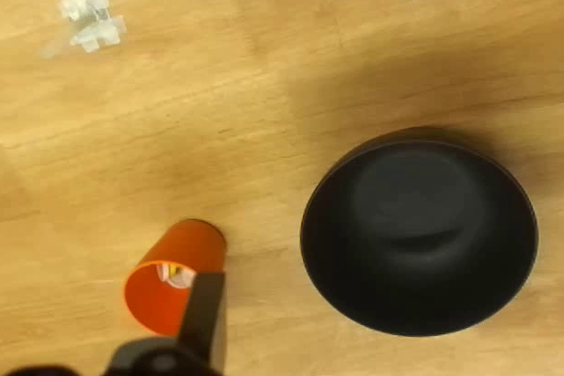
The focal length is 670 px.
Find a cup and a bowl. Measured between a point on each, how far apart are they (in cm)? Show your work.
Cup: pixel (187, 247), depth ≈ 53.7 cm
Bowl: pixel (420, 242), depth ≈ 55.8 cm
Offset across the image ≈ 19.1 cm
Depth offset = 55.8 - 53.7 = 2.1 cm
Straight-line distance = √(offset across the image² + depth offset²) = √(19.1² + 2.1²) = 19.2 cm
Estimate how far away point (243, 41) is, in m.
0.502
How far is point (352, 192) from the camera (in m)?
0.539
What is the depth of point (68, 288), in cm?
65.0
